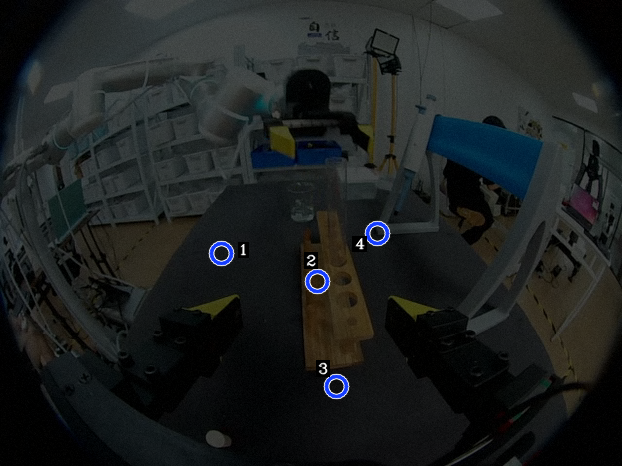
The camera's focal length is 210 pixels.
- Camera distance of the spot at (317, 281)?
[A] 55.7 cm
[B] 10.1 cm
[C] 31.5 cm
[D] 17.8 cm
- [C]
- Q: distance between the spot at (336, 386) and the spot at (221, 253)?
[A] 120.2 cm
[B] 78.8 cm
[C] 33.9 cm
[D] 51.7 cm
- [C]
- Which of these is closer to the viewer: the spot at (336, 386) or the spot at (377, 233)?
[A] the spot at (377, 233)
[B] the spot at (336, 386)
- [B]
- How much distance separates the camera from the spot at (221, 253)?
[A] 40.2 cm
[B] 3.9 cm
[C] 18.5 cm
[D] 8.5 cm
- [A]
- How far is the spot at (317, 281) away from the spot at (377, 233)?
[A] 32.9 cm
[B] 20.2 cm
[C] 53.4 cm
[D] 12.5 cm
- [B]
